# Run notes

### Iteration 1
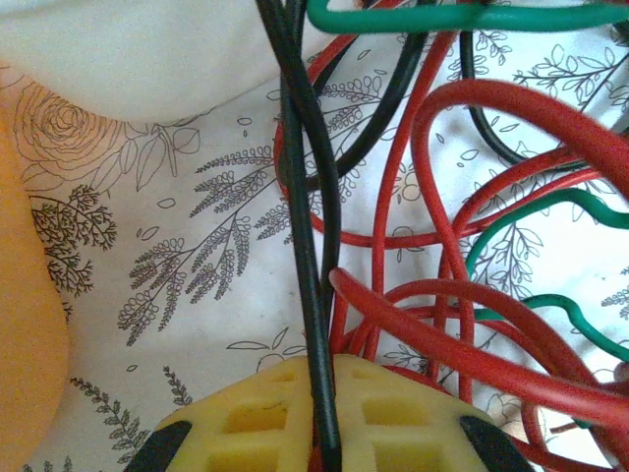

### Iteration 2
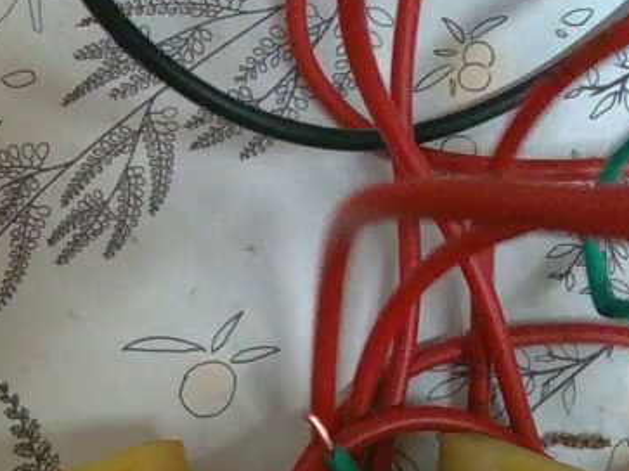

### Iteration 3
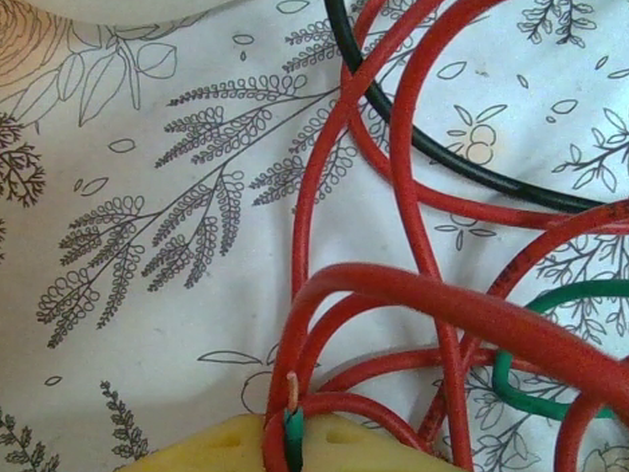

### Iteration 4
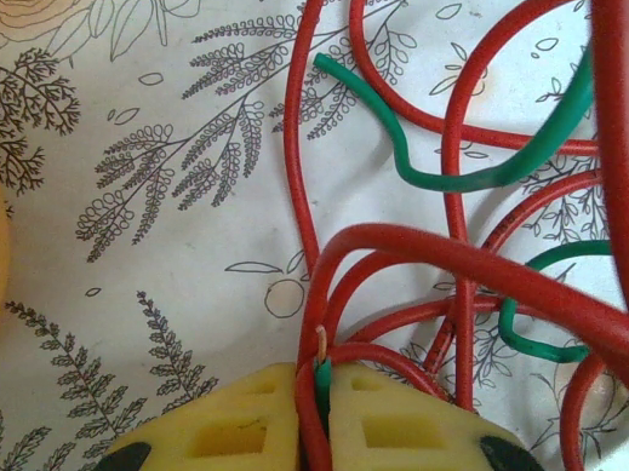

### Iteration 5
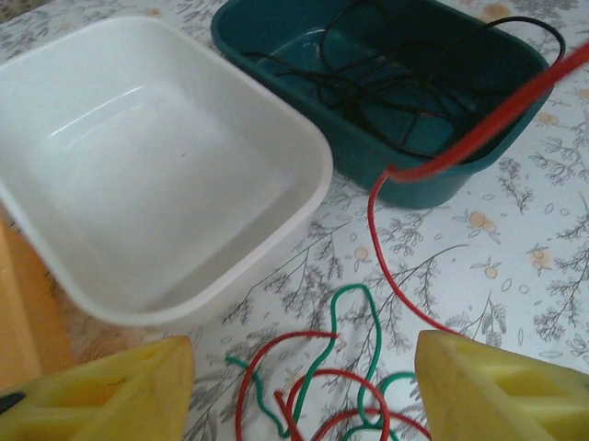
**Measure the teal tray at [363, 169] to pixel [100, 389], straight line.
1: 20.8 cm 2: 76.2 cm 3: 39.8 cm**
1

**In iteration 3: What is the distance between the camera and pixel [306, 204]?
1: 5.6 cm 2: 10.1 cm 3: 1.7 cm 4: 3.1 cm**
2

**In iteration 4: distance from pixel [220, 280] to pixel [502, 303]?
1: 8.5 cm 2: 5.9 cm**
2

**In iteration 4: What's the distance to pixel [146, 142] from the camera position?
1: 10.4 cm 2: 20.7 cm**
1

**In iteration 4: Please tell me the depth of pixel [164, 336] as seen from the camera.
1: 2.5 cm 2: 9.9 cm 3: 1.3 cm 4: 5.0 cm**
2

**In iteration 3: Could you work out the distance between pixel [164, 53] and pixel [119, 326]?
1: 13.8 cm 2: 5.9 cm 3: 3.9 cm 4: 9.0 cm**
2

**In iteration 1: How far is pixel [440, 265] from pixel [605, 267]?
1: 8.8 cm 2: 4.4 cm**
2

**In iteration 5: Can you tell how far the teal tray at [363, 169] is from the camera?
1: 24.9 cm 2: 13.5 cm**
1

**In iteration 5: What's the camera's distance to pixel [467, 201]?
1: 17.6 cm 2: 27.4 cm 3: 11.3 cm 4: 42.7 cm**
2

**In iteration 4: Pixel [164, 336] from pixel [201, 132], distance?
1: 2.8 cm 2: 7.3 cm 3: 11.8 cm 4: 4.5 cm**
4

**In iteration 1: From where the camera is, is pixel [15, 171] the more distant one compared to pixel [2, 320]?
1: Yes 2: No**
1

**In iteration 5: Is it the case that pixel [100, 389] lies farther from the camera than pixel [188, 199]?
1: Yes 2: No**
2

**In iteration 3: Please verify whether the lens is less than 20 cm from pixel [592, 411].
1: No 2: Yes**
2

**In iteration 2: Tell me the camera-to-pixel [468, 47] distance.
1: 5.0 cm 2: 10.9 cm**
2

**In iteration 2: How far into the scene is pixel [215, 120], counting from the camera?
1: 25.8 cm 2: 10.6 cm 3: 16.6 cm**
2

